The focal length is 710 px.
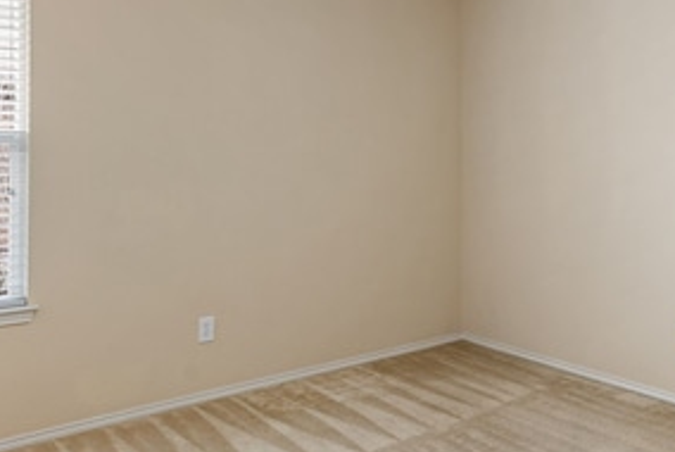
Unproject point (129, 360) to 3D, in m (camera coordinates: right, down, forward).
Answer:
(-0.97, 0.63, 3.66)

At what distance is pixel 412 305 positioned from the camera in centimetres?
463

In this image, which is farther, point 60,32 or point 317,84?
point 317,84

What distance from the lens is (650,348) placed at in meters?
3.62

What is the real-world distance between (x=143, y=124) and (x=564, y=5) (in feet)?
7.85

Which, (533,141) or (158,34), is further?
(533,141)

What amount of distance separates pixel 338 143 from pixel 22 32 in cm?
171

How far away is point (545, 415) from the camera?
3455 mm

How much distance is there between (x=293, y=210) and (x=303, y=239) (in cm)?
18

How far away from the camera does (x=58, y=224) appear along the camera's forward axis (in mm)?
3430

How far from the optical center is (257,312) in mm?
4028

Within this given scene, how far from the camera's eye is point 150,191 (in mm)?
3642

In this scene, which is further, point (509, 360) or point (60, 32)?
point (509, 360)

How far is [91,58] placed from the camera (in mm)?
3423

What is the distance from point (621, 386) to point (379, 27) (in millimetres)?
2505

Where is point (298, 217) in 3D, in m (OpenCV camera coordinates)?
(-0.20, -0.06, 4.12)

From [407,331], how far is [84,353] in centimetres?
194

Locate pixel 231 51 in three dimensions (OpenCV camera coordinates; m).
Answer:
(-0.54, -0.93, 3.79)

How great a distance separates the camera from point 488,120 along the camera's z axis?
451 centimetres

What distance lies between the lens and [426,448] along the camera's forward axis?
3.16 meters

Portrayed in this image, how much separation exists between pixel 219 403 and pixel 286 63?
5.99 feet
